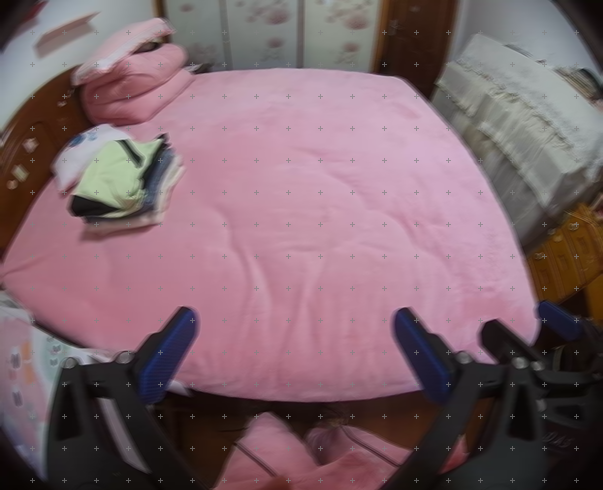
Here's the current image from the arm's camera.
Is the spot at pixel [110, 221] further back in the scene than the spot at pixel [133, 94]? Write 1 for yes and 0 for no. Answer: 0
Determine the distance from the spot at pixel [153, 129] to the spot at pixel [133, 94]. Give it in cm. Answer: Looks like 39.3 centimeters.
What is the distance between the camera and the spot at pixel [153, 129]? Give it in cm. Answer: Depth: 93.0 centimeters.
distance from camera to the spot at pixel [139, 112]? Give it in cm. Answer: Approximately 97.7 centimeters.
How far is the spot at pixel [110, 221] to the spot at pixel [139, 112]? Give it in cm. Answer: I get 91.4 centimeters.
